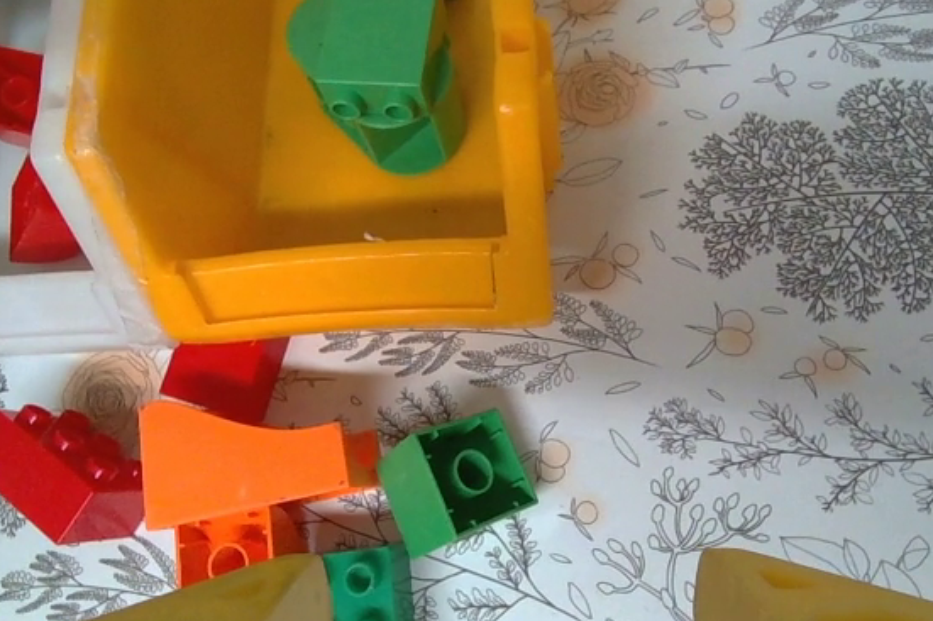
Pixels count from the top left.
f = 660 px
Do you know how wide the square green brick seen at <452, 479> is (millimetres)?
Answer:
Looks like 40 mm.
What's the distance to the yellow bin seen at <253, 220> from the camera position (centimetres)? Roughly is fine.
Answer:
Roughly 24 cm.
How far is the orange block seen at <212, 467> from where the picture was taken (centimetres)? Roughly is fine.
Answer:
Approximately 19 cm.
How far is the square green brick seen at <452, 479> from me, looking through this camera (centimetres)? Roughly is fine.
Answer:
It's 19 cm away.
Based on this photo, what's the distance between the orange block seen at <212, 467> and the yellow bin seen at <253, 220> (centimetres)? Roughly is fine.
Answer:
Straight line: 9 cm.
